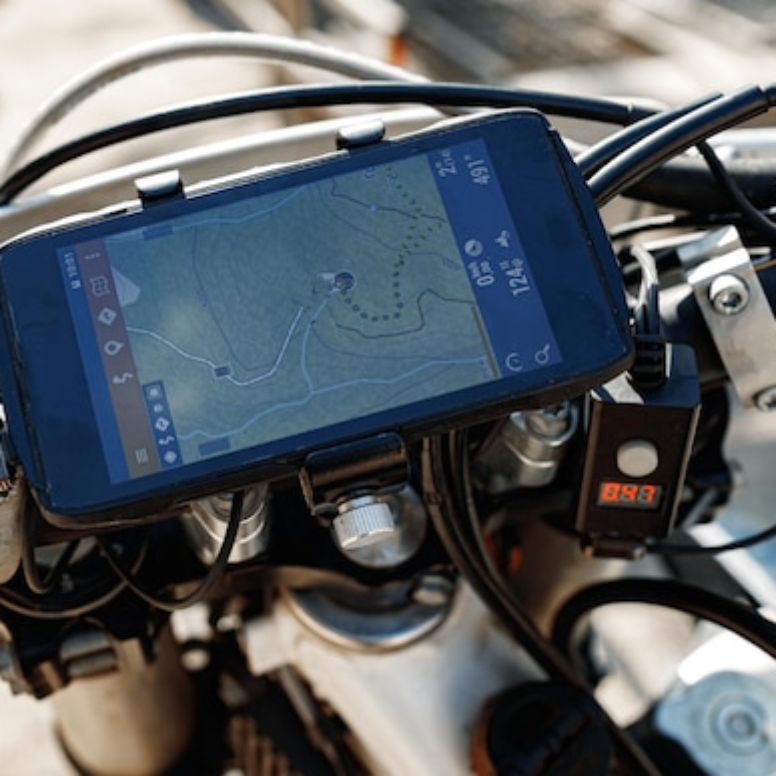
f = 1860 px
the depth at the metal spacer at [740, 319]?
Roughly 49.3 centimetres

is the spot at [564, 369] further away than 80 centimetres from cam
No

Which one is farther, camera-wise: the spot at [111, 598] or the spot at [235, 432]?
The spot at [111, 598]

